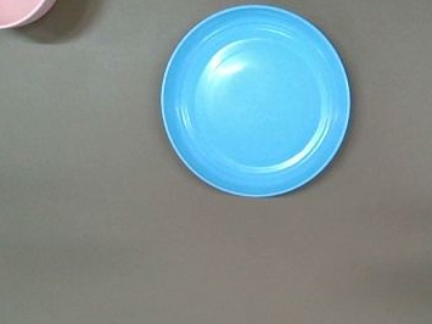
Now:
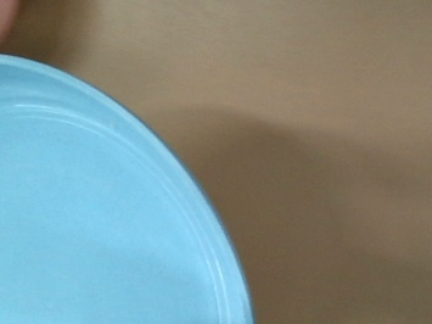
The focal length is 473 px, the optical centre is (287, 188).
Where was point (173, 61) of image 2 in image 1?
out of view
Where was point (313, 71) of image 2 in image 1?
out of view
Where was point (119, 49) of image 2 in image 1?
out of view
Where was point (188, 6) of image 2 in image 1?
out of view
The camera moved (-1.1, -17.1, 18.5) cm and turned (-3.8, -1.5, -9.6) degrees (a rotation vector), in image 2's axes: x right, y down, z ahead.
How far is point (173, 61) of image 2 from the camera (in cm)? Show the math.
Match in image 1: out of view, so can't triangulate
Depth ≈ 30.6 cm
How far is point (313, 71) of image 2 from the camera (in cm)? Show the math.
Match in image 1: out of view, so can't triangulate
Depth ≈ 29.8 cm
